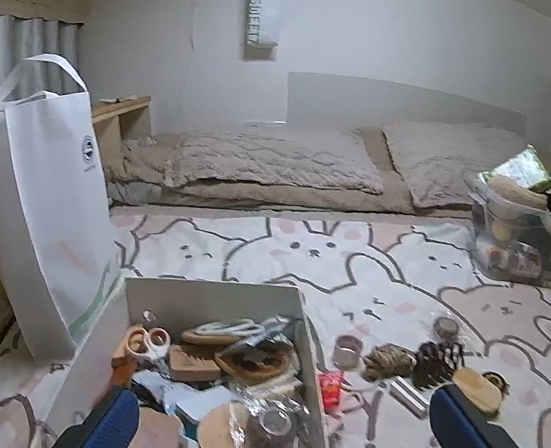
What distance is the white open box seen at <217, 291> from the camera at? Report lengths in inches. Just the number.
19.5
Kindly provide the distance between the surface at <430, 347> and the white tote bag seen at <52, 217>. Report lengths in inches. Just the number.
22.7
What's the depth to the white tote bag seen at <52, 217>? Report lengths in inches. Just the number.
16.0
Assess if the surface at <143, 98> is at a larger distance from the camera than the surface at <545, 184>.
yes
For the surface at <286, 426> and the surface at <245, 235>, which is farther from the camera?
surface at <245, 235>
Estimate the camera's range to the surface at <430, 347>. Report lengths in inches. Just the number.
18.5
